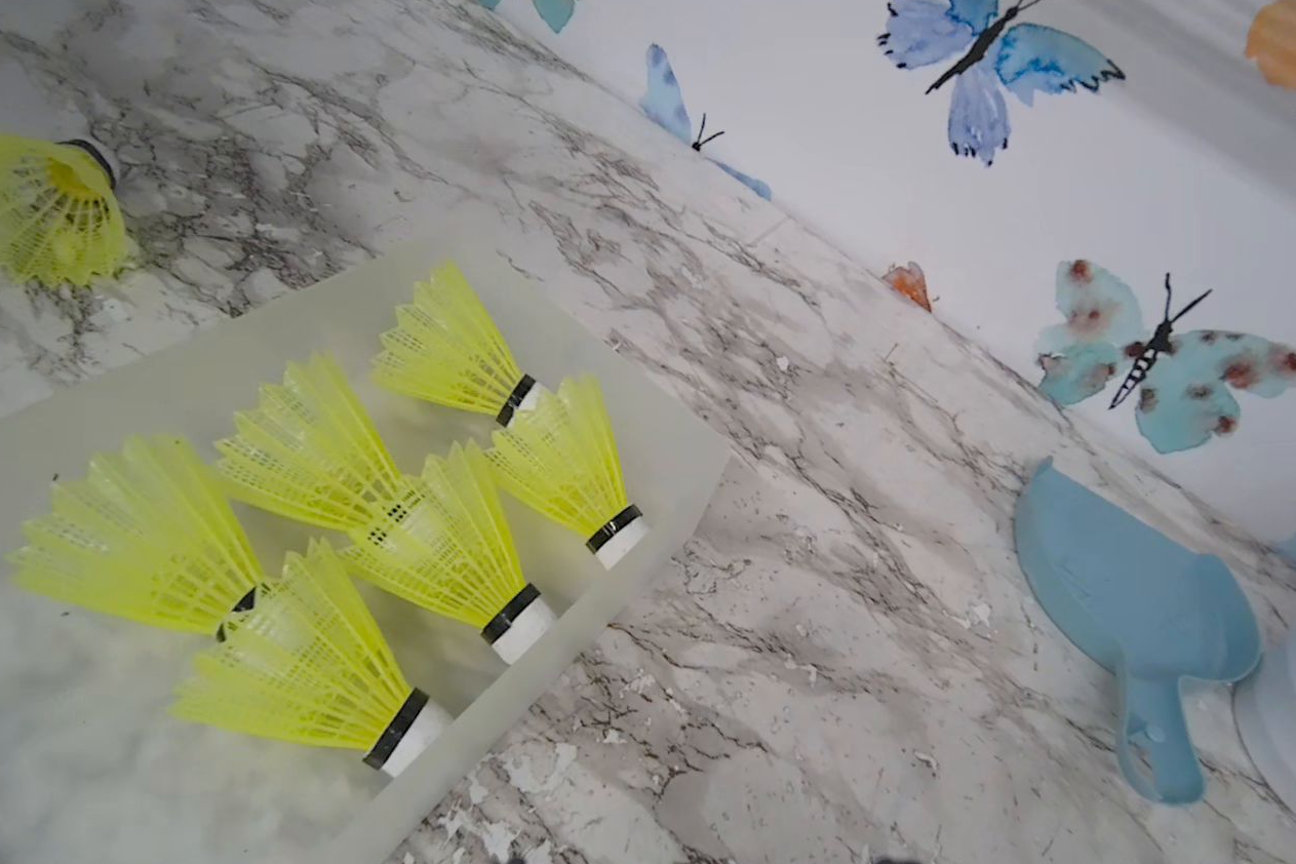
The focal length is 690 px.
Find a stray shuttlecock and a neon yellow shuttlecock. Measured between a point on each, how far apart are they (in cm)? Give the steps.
Stray shuttlecock: at (446, 357), depth ~ 29.1 cm
Neon yellow shuttlecock: at (139, 550), depth ~ 20.6 cm
Gap in the image plane ~ 9.6 cm
Depth gap = 29.1 - 20.6 = 8.5 cm
Distance = sqrt(gap in the image plane**2 + depth gap**2) = sqrt(9.6**2 + 8.5**2) = 12.8 cm
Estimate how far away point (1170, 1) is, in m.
0.355
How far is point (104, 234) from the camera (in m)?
0.306
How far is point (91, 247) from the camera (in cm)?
30.4
